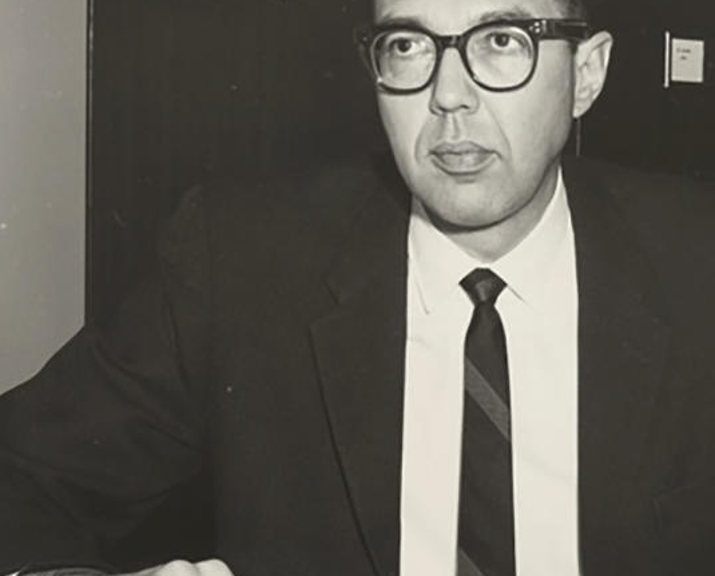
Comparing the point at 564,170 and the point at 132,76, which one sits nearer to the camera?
the point at 564,170

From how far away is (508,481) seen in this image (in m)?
1.87

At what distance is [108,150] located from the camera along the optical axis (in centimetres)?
258

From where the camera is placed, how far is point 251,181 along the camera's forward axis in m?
2.08

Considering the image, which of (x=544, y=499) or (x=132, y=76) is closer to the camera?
(x=544, y=499)

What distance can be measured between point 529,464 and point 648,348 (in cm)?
17

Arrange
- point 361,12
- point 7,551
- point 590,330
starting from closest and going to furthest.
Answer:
1. point 7,551
2. point 590,330
3. point 361,12

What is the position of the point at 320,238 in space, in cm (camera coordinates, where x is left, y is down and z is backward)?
(4, -5, -201)

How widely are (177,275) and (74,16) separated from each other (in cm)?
80

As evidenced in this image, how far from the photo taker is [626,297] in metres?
1.94

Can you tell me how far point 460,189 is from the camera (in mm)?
1861

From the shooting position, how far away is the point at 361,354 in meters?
1.93

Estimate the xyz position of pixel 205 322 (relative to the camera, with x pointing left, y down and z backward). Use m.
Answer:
(0.16, 0.04, -2.00)

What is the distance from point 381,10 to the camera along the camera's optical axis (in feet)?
6.26

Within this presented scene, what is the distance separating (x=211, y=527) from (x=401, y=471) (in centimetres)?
63

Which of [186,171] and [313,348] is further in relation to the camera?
[186,171]

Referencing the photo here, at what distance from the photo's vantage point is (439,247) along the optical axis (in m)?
1.96

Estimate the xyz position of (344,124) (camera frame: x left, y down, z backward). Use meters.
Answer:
(0.02, -0.21, -2.40)

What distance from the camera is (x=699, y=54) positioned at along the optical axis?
2784mm

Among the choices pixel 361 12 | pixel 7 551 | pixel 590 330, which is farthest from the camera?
pixel 361 12

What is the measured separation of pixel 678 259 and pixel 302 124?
63 cm

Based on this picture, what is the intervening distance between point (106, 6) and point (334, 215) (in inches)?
27.4

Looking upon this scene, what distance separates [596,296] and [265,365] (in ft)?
1.15
